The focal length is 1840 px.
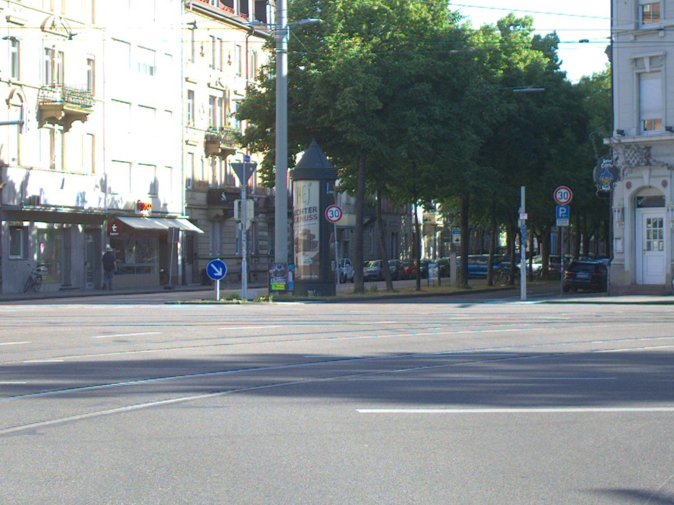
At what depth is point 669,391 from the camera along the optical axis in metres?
17.9

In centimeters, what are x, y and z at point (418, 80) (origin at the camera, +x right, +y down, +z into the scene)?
(298, -620, 6704)

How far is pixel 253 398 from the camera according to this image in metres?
16.6

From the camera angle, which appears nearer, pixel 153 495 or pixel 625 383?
pixel 153 495

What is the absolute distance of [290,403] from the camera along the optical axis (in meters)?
16.1

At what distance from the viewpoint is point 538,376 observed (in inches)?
764

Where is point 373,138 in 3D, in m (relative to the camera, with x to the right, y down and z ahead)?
(1.31, -4.08, 66.38)

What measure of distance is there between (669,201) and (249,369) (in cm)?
3956

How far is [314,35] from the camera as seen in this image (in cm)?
6741

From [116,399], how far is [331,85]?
4971cm

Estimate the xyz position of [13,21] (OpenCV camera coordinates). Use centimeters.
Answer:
(-1316, -935, 7470)

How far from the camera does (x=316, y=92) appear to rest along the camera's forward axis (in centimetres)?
6723

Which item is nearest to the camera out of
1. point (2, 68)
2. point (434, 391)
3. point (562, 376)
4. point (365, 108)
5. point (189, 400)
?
point (189, 400)

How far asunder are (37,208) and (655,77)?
96.4 ft

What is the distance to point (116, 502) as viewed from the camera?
10.1 m

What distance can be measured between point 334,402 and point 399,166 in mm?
56973

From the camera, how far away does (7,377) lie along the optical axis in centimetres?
1877

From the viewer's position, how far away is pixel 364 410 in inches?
618

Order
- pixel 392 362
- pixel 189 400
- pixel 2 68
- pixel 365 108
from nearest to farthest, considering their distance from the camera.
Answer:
pixel 189 400 < pixel 392 362 < pixel 365 108 < pixel 2 68

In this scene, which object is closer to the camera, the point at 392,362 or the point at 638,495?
the point at 638,495

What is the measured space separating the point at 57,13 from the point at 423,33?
19.3 m

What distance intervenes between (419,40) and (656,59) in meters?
14.8

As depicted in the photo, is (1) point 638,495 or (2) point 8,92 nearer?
(1) point 638,495
